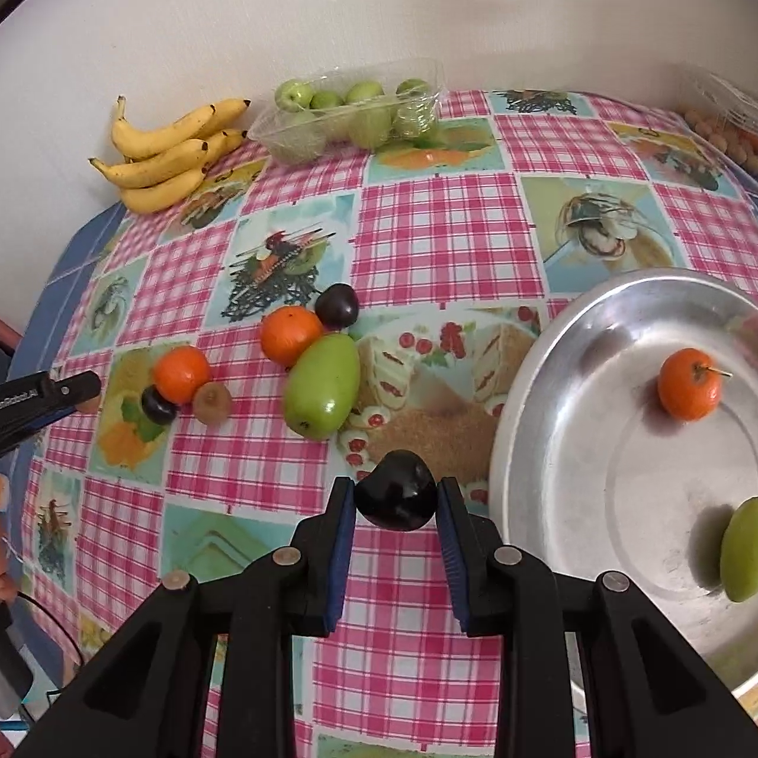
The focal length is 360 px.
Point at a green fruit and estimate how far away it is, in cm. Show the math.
Pixel: (322, 385)
Edge pixels: (308, 438), (336, 333)
Size in pixels = √((336 − 308)² + (438 − 333)²) = 109 px
Real size ≈ 5.5 cm
Distance = focal length × real size / size in pixels = 360 × 5.5 / 109 = 18.2 cm
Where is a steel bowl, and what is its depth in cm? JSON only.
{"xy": [598, 481], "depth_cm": 15.0}
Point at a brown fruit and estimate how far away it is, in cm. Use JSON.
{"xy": [214, 401], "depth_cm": 19.5}
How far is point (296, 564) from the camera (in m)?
0.072
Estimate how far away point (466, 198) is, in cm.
23.2
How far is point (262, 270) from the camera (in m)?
0.253
